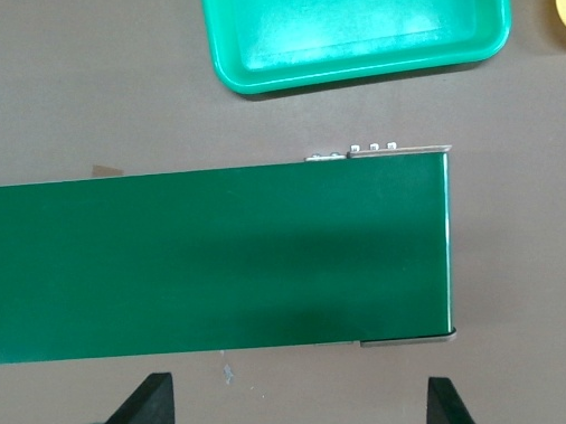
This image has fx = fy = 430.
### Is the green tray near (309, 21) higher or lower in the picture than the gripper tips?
Higher.

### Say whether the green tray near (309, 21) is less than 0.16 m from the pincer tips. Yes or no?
No.

